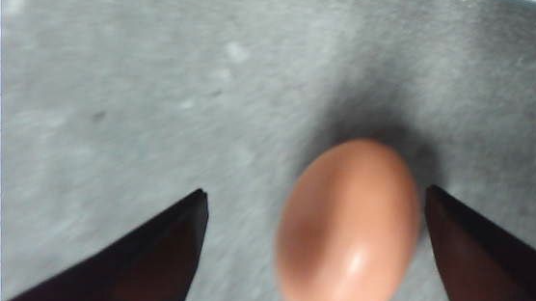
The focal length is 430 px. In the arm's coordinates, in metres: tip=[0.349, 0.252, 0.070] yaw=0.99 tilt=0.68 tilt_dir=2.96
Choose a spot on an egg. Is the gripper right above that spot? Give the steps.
Egg: at (349, 232)
Going straight down, the gripper lands at: (325, 201)
Gap right in the image ≈ 0.008 m
Gap up in the image ≈ -0.008 m
Image right, in the arm's axes = (cos(yaw), sin(yaw)) = (cos(0.99), sin(0.99)) = (0.549, 0.836)
Image up, in the arm's axes = (-sin(yaw), cos(yaw)) = (-0.836, 0.549)
Move = gap right × image right + gap up × image up = 0.008 × (0.549, 0.836) + (-0.008) × (-0.836, 0.549) = (0.011, 0.002) m
Target = tip + move = (0.349, 0.252) + (0.011, 0.002) = (0.360, 0.254) m
Length of the move = √(0.011² + 0.002²) = 0.011 m
Lined up (within 0.02 m)? 0.011 < 0.02, so yes
